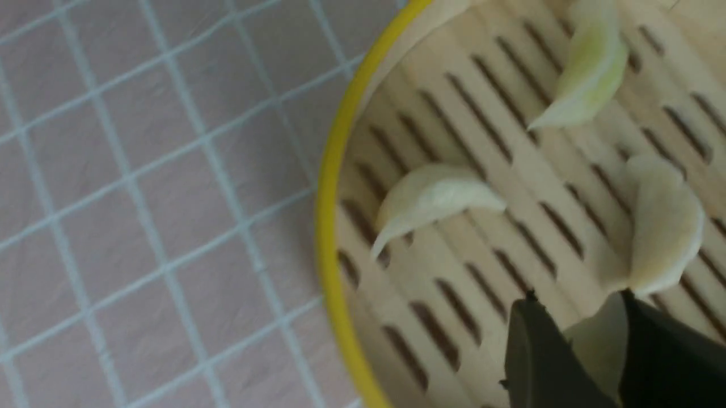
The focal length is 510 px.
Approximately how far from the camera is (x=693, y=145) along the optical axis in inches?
9.16

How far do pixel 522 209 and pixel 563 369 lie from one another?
15.1 centimetres

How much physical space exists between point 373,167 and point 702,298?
15.4cm

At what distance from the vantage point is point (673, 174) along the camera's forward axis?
0.746 ft

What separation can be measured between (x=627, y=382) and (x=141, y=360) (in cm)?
21.6

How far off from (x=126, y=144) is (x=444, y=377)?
7.51 inches

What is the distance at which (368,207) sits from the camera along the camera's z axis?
9.16 inches

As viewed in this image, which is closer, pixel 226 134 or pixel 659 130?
pixel 659 130

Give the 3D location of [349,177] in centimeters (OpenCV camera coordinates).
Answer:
(-1.1, -1.7, 23.5)

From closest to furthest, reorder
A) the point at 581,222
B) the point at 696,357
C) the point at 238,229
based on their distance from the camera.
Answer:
the point at 696,357, the point at 581,222, the point at 238,229

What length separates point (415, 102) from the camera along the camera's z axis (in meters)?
0.24

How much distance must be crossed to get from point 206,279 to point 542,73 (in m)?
0.19

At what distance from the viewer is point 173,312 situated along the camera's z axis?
0.806 feet

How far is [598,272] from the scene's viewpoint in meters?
0.22

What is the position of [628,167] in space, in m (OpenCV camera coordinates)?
(0.114, -0.021, 0.231)

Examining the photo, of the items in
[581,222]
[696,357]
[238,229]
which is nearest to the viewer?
[696,357]

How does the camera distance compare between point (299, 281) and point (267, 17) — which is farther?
point (267, 17)

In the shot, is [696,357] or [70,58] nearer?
[696,357]

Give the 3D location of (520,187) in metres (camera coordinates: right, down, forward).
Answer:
(0.066, -0.012, 0.231)

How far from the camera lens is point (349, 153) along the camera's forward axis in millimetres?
237

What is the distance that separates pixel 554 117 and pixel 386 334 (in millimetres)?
121

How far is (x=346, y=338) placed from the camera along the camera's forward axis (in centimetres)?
18.6

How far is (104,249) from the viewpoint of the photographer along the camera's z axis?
0.25 meters
